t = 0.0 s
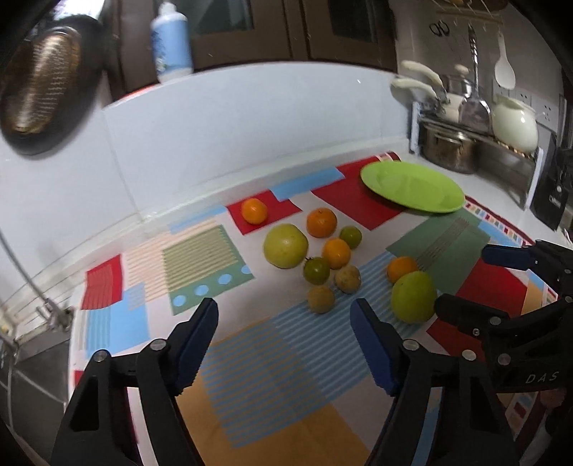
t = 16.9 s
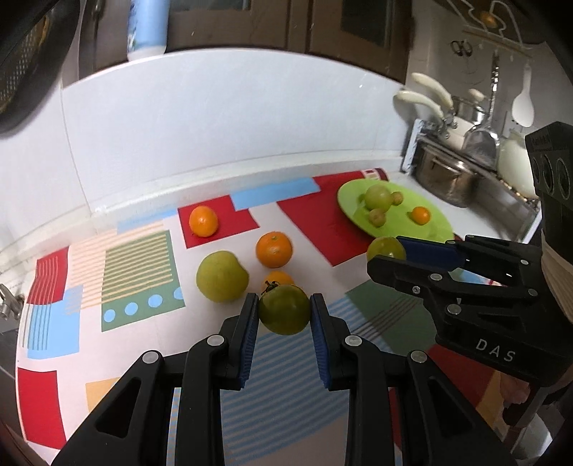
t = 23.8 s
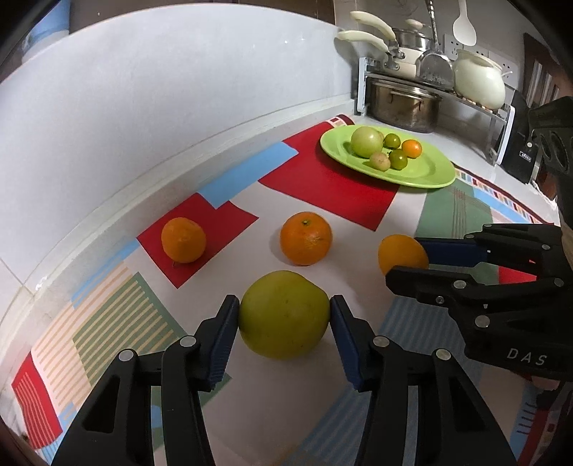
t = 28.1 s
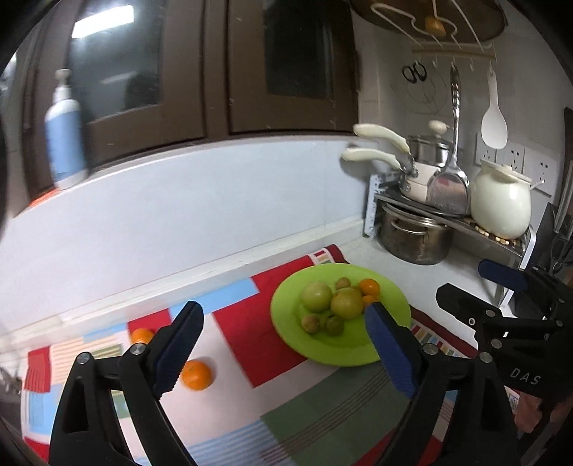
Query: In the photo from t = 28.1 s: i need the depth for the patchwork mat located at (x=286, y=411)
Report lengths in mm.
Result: Roughly 197 mm
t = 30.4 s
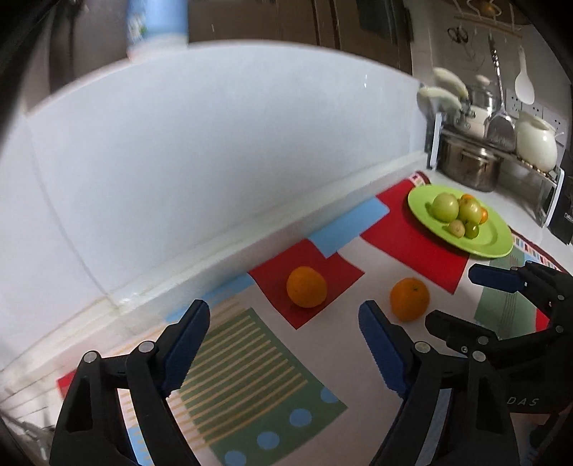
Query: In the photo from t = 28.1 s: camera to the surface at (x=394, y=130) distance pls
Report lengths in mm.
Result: Roughly 481 mm
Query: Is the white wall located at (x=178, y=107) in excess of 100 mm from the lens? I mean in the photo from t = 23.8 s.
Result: Yes
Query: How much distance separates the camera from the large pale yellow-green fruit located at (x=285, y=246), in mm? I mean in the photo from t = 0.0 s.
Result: Roughly 236 mm
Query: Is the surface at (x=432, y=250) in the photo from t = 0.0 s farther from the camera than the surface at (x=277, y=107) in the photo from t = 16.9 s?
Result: No
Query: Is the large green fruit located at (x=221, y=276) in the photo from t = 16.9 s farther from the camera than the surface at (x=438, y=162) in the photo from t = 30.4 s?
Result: No
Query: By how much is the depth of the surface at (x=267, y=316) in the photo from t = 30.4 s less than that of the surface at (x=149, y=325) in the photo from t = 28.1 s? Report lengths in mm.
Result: 85 mm
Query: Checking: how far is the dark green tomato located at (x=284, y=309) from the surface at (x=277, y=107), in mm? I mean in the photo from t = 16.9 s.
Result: Roughly 318 mm
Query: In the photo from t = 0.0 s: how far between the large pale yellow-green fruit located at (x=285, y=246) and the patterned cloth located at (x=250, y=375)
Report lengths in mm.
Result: Roughly 136 mm
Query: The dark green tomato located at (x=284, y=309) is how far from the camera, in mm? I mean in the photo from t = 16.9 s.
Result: Roughly 107 mm
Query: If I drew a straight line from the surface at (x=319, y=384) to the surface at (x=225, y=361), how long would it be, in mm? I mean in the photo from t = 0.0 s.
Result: Roughly 86 mm
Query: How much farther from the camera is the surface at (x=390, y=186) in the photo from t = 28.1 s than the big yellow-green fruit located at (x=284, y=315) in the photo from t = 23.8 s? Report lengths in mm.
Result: 397 mm
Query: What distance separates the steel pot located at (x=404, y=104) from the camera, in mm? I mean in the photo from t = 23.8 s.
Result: Roughly 377 mm
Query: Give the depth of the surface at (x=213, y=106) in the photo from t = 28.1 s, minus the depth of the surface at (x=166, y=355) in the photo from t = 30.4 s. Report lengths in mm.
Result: 250 mm
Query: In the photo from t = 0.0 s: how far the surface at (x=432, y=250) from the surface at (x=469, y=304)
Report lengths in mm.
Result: Roughly 187 mm
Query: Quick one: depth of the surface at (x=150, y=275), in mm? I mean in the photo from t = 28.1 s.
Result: Roughly 312 mm
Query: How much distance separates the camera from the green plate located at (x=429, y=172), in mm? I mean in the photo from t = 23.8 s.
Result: Roughly 264 mm
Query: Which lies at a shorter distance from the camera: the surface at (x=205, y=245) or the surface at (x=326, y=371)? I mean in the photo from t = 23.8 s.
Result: The surface at (x=326, y=371)
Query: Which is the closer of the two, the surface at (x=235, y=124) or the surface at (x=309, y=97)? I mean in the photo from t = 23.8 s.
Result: The surface at (x=235, y=124)
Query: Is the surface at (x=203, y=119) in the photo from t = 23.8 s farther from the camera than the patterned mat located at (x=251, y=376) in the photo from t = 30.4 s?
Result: Yes
